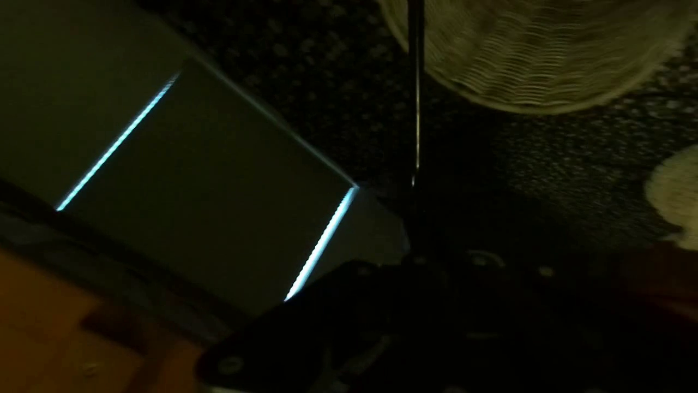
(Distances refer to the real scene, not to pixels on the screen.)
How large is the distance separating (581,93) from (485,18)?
0.167m

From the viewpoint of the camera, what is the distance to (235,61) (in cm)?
120.9

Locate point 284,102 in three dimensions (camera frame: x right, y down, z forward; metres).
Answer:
(-0.212, -0.303, 1.266)

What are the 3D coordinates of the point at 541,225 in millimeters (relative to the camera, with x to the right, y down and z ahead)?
(424, 61, 897)

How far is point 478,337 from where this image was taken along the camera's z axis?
0.095 meters

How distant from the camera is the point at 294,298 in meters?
0.105

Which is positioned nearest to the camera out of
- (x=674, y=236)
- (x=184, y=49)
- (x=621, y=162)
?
(x=621, y=162)

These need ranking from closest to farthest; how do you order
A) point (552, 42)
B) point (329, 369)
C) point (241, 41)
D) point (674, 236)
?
point (329, 369) → point (552, 42) → point (674, 236) → point (241, 41)

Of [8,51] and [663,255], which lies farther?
[8,51]

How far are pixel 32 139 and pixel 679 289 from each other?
5.515ft

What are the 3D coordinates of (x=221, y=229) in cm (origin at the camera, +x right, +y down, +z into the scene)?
(-41.7, 10.1, 127.6)

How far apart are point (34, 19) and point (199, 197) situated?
0.666 meters

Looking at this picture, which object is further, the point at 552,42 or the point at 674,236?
the point at 674,236

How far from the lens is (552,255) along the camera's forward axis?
995 mm

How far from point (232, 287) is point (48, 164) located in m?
0.625

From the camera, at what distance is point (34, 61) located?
44.55 inches

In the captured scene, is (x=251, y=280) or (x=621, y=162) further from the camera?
(x=251, y=280)

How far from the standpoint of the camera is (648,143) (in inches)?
25.74

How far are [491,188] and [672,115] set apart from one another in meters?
0.330

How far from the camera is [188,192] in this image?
126.0cm

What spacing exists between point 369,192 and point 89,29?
3.369 feet

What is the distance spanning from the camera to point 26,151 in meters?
1.108

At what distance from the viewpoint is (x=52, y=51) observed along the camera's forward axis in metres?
1.152
